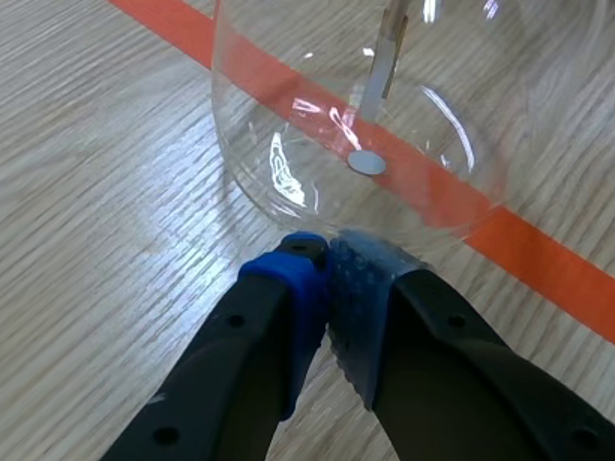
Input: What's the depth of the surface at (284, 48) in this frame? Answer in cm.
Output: 21.5 centimetres
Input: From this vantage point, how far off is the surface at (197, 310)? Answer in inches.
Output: 6.3 inches
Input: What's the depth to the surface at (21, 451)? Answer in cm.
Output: 13.7 centimetres
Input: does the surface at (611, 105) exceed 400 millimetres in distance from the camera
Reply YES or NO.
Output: NO
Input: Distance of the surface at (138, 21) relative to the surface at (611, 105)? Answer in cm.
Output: 17.6 centimetres
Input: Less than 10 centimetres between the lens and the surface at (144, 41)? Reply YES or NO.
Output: NO
